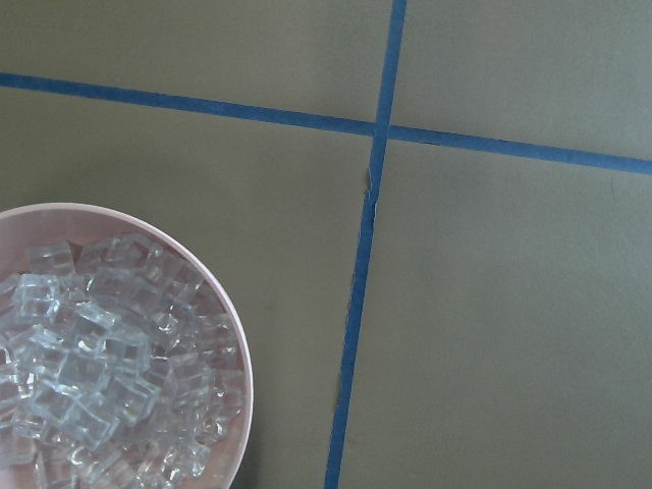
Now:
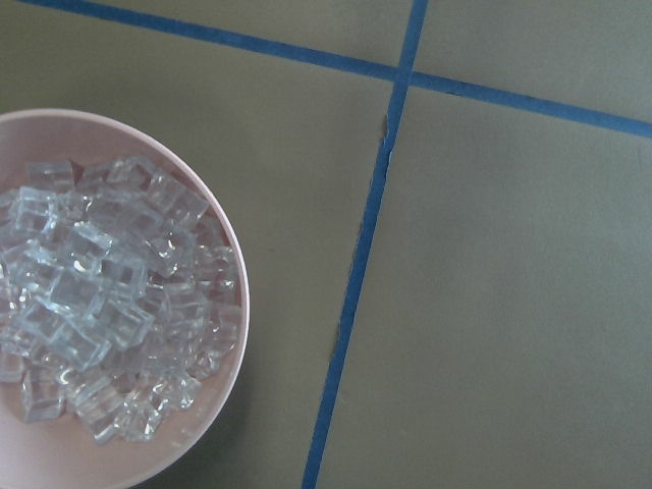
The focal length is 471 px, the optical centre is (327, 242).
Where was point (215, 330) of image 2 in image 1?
[220, 395]
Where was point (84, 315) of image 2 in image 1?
[91, 393]
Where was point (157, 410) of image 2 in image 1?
[169, 480]
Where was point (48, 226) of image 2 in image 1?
[51, 310]
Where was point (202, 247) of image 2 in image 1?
[201, 317]
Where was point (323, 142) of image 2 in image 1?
[310, 199]
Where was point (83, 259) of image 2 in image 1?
[87, 339]
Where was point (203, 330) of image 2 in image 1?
[209, 397]
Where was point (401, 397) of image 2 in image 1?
[407, 441]
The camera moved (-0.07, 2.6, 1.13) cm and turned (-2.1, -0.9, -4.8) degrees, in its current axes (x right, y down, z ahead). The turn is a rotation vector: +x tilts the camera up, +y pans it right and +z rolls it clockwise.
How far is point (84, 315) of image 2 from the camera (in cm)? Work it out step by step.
In image 1: (91, 393)
Lens distortion: small
Corrected for the turn = (91, 393) rotated by (2.1, 0.9, 4.8) degrees = (92, 354)
Shift in y = 354 − 315 = 39 px
Pixels from centre = 354 − 242 = 112 px
Depth = (focal length × move down − pixels from centre × move ahead) ÷ shift = (471 × 2.6 − 112 × 1.13) ÷ 39 = (1224.6 − 126.56) ÷ 39 = 1098.04 ÷ 39 = 28.2 cm
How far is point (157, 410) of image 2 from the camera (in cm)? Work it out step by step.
In image 1: (169, 480)
Lens distortion: small
Corrected for the turn = (169, 480) rotated by (2.1, 0.9, 4.8) degrees = (162, 444)
Shift in y = 444 − 410 = 34 px
Pixels from centre = 444 − 242 = 202 px
Depth = (focal length × move down − pixels from centre × move ahead) ÷ shift = (471 × 2.6 − 202 × 1.13) ÷ 34 = (1224.6 − 228.26) ÷ 34 = 996.34 ÷ 34 = 29.3 cm
